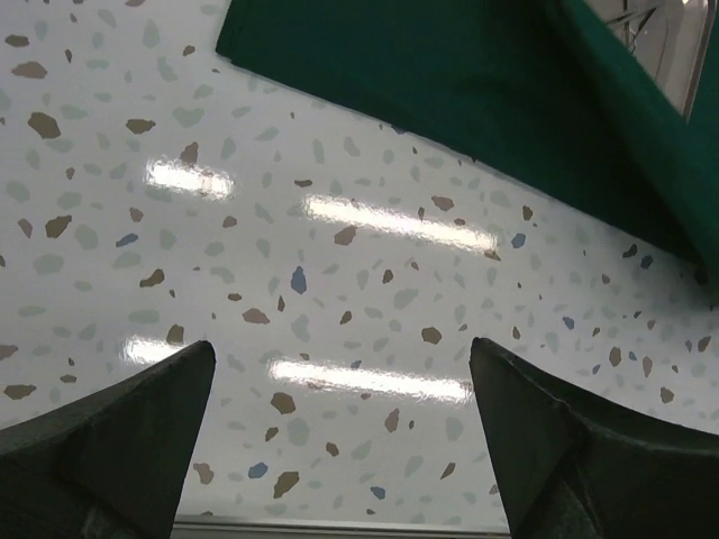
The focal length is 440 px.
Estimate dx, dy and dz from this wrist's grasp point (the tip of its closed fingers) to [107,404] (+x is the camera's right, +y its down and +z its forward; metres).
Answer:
(-0.045, 0.003, -0.059)

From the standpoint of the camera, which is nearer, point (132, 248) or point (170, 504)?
point (170, 504)

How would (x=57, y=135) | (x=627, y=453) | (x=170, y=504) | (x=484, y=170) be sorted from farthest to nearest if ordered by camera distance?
(x=484, y=170) → (x=57, y=135) → (x=170, y=504) → (x=627, y=453)

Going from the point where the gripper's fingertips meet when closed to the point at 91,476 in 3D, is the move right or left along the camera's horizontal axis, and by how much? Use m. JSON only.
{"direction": "left", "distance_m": 0.042}

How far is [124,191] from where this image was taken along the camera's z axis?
0.318 metres

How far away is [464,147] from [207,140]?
0.691ft

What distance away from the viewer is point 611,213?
416mm

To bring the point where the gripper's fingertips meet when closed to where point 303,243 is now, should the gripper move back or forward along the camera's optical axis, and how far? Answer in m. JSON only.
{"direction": "forward", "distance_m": 0.202}

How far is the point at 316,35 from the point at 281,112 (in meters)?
0.068

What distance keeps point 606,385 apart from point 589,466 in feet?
1.338

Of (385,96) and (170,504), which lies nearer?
(170,504)

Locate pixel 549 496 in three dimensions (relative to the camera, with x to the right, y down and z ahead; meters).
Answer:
(0.038, 0.046, 0.089)

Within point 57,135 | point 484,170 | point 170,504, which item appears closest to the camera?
point 170,504

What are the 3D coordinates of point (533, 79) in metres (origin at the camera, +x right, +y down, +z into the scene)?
(0.147, -0.172, 0.384)

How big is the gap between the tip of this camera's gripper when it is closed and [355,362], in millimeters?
221

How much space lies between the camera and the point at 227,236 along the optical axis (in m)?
0.337

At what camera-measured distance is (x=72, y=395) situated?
1.034 feet

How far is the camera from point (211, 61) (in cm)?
32.9

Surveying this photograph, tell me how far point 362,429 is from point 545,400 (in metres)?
0.298

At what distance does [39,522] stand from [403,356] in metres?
0.319

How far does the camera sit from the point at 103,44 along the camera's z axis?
311 mm

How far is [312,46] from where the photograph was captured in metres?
0.344

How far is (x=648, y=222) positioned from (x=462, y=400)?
0.254 m

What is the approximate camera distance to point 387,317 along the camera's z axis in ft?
1.211

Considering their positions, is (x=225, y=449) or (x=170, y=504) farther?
(x=225, y=449)

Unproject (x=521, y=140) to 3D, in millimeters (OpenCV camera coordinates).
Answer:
(137, -117, 387)

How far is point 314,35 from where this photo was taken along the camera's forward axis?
344mm
